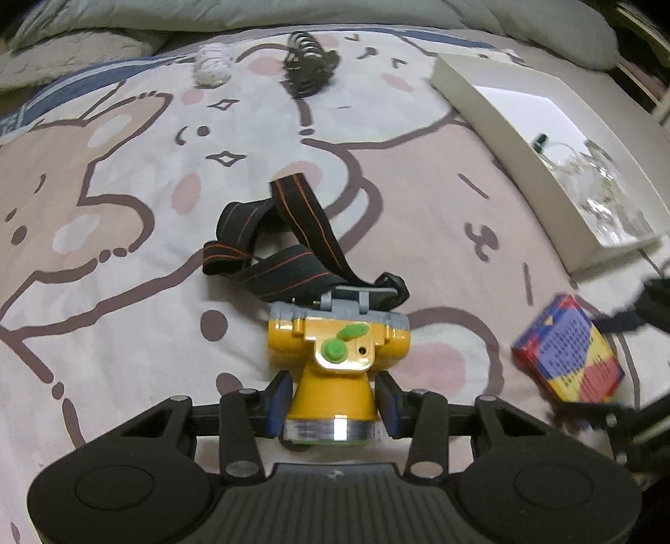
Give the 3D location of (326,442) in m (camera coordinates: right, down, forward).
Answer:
(-0.003, 0.054, 0.116)

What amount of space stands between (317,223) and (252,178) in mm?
119

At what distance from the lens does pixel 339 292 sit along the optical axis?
0.148 metres

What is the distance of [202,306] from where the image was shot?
0.192m

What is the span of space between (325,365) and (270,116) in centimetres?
27.6

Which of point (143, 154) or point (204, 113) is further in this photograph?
point (204, 113)

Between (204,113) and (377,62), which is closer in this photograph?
(204,113)

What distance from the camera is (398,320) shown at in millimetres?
148

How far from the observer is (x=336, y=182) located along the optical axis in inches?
9.52

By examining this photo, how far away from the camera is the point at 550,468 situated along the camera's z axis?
0.168 feet

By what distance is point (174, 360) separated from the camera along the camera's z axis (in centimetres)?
17.6

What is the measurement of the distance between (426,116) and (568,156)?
0.213 metres

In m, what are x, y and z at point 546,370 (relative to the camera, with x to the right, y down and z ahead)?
(0.143, 0.044, 0.173)

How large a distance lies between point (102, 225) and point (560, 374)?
1.243 feet

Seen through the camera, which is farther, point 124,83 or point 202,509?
point 124,83

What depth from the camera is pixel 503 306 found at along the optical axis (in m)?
0.209

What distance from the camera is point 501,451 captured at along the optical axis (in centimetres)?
6.1

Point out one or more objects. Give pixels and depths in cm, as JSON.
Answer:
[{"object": "matt white cardboard tray", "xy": [503, 138], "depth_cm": 25.5}, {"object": "glossy yellow plastic headlamp", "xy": [338, 368], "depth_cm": 12.7}, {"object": "soft printed cloth bedsheet", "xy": [126, 251], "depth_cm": 20.4}]
